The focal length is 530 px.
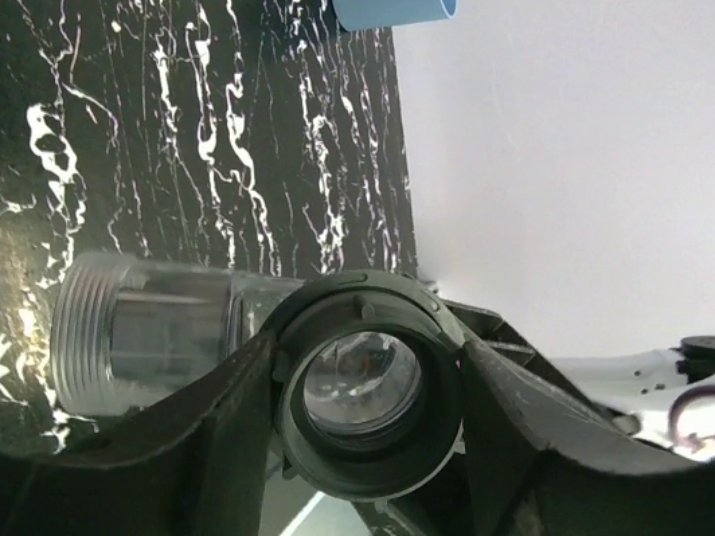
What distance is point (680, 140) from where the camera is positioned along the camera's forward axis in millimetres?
691

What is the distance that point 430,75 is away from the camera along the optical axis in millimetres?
815

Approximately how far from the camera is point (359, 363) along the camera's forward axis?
164 mm

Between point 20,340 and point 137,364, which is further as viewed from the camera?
point 20,340

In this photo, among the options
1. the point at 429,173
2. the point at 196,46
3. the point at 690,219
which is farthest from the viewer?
the point at 429,173

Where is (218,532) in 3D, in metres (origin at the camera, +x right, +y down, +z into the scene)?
(-0.024, 0.046, 0.091)

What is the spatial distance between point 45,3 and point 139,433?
316 millimetres

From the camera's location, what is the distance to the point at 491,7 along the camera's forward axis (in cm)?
75.9

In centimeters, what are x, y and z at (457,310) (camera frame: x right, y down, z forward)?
(4.1, 1.8, 21.6)

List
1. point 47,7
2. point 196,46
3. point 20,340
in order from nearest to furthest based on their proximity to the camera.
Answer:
point 20,340
point 47,7
point 196,46

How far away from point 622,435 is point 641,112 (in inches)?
29.75

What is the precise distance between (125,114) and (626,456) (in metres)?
0.36

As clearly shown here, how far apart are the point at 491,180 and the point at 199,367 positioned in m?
0.70

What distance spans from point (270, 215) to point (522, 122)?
464 mm

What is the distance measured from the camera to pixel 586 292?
2.566 feet

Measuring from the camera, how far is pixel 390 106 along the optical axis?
2.474 feet

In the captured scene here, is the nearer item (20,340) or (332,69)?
(20,340)

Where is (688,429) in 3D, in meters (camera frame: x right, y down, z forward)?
(0.236, 0.115, 0.360)

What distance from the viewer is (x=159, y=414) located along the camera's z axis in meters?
0.09

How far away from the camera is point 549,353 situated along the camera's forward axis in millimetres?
826

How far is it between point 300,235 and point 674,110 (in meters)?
0.54

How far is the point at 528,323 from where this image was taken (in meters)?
0.83

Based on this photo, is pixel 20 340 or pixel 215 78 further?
pixel 215 78
